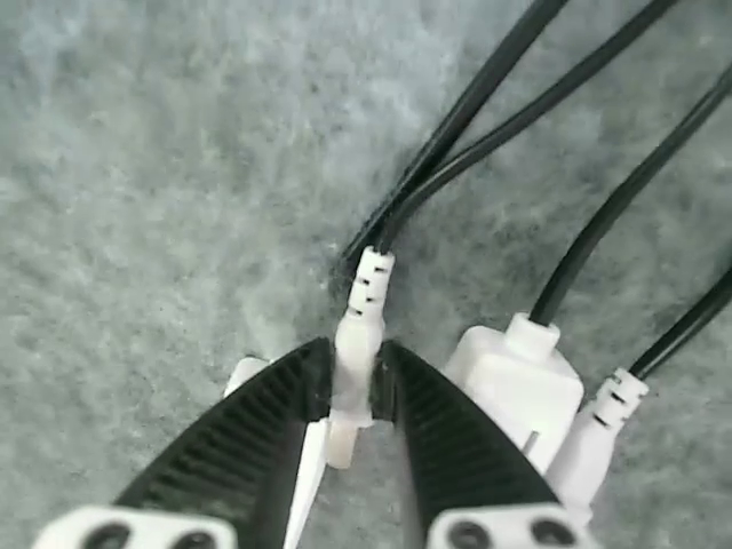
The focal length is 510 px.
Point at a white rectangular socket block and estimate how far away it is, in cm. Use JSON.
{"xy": [515, 374], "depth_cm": 11.7}
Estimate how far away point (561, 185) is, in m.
0.118
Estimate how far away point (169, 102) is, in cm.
11.0
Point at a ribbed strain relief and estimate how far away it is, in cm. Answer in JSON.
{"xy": [532, 340], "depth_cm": 11.9}
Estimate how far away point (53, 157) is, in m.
0.115
